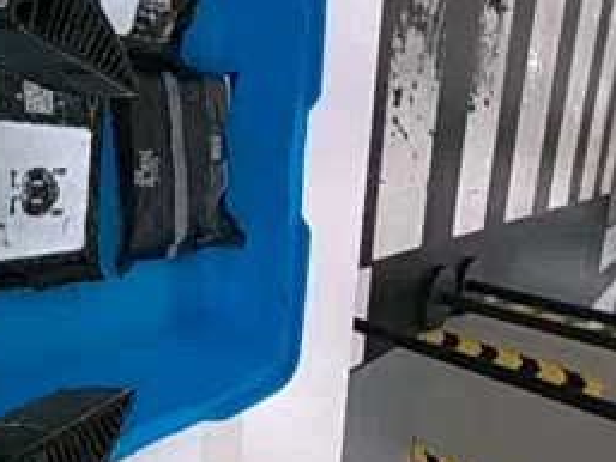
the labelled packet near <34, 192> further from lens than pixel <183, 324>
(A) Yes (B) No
B
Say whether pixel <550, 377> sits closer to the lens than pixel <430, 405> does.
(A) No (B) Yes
B
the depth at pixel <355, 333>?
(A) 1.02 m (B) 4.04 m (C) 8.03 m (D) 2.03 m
D
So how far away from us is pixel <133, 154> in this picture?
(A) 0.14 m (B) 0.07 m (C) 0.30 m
C
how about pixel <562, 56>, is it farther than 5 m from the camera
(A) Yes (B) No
B
